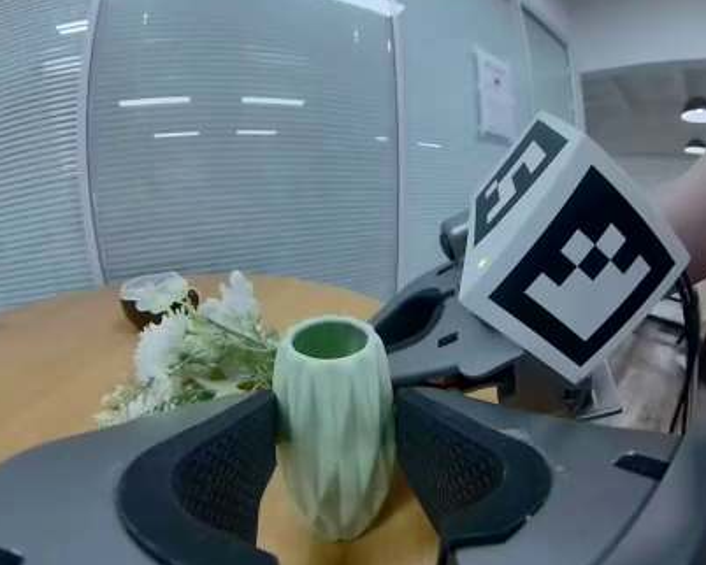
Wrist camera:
1. In terms of distance to the camera, which is greater: the vase at <332, 421> or pixel <396, 255>?
pixel <396, 255>
2. Range to pixel <533, 95>?
132.7cm
